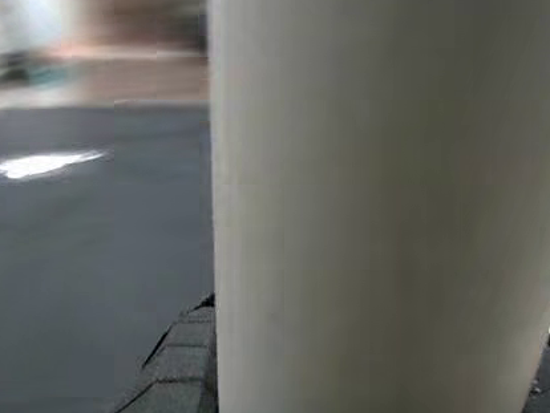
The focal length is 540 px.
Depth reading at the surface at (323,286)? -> 52 millimetres
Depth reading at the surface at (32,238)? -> 446 millimetres
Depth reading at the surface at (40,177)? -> 541 millimetres
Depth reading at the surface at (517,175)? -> 48 millimetres
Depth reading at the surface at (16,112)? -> 739 millimetres
